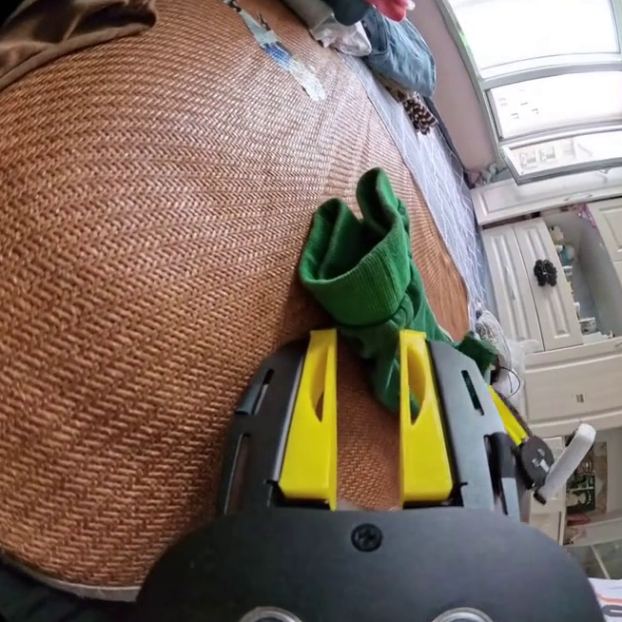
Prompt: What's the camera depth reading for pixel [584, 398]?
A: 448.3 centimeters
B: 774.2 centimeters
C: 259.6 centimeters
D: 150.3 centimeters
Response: D

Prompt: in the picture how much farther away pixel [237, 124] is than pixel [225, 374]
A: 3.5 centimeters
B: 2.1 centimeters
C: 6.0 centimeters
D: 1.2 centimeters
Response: C

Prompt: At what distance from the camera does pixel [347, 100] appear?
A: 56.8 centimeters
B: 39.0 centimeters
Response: A

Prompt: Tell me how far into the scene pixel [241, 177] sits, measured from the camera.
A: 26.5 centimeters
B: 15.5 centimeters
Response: A

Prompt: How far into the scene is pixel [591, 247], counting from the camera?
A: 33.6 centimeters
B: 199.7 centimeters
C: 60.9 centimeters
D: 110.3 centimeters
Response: B

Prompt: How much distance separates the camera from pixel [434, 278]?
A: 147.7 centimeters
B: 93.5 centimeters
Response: B

